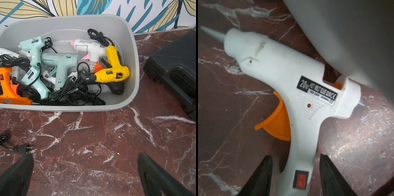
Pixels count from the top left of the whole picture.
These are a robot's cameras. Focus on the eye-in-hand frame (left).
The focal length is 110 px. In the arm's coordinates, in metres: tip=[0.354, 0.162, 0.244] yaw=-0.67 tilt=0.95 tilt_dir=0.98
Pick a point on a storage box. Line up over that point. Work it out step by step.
Storage box: pixel (66, 23)
Spot straight below the gripper: (93, 159)
Gap right in the image ≈ -0.087 m
Gap up in the image ≈ 0.421 m
Image right, in the arm's axes = (cos(yaw), sin(yaw)) = (cos(-0.67), sin(-0.67)) = (0.784, -0.621)
Image up, in the arm's axes = (-sin(yaw), cos(yaw)) = (0.621, 0.784)
Move = gap right × image right + gap up × image up = -0.087 × (0.784, -0.621) + 0.421 × (0.621, 0.784) = (0.193, 0.384) m
Target = tip + move = (0.354, 0.162) + (0.193, 0.384) = (0.547, 0.546) m
Distance to move = √(0.193² + 0.384²) = 0.430 m
Lined up before the move (within 0.02 m)? 0.430 ≥ 0.02, so no
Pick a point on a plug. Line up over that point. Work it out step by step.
Plug: pixel (23, 149)
Spot straight below the gripper: (93, 159)
Gap right in the image ≈ -0.195 m
Gap up in the image ≈ 0.019 m
Image right, in the arm's axes = (cos(yaw), sin(yaw)) = (cos(-0.67), sin(-0.67)) = (0.784, -0.621)
Image up, in the arm's axes = (-sin(yaw), cos(yaw)) = (0.621, 0.784)
Move = gap right × image right + gap up × image up = -0.195 × (0.784, -0.621) + 0.019 × (0.621, 0.784) = (-0.141, 0.136) m
Target = tip + move = (0.354, 0.162) + (-0.141, 0.136) = (0.213, 0.298) m
Distance to move = √((-0.141)² + 0.136²) = 0.196 m
Lined up before the move (within 0.02 m)? 0.196 ≥ 0.02, so no
